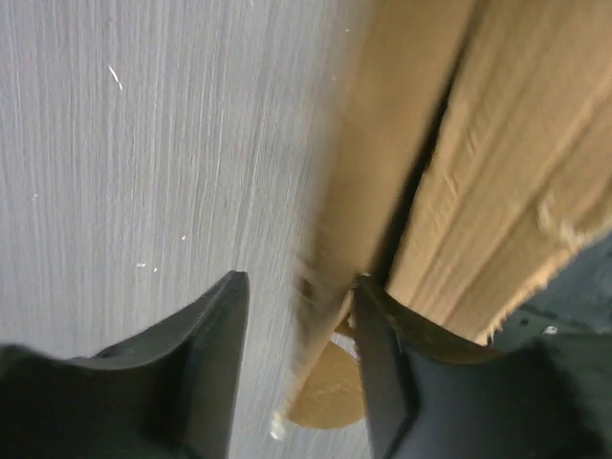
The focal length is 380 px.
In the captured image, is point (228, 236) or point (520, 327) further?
point (228, 236)

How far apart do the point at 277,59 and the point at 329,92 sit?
0.049m

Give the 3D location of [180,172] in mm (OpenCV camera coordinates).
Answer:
(-119, -55, 352)

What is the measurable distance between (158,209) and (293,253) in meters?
0.143

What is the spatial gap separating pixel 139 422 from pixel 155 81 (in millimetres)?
334

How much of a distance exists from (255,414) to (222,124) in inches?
12.43

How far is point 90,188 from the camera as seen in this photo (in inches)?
15.22

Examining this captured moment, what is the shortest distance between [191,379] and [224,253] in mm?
293

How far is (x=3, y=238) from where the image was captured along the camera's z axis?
17.56 inches

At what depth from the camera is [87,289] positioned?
434 mm

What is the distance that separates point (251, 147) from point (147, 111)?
0.105 metres

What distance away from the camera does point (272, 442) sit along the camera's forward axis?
429 millimetres

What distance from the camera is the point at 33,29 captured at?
34.6cm

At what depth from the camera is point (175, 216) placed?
1.209 feet

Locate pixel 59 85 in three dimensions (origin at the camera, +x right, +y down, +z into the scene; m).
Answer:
(-0.238, -0.141, 0.358)

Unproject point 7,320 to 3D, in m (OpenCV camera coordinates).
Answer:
(-0.398, 0.118, 0.493)

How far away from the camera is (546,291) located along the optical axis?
0.294 m

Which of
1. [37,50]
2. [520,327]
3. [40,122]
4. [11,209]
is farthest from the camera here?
[11,209]

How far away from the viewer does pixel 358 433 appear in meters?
0.391

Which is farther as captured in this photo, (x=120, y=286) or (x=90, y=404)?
(x=120, y=286)

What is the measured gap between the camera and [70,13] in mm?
332

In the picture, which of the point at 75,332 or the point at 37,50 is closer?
the point at 37,50

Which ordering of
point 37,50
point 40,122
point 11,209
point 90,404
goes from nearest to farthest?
point 90,404, point 37,50, point 40,122, point 11,209
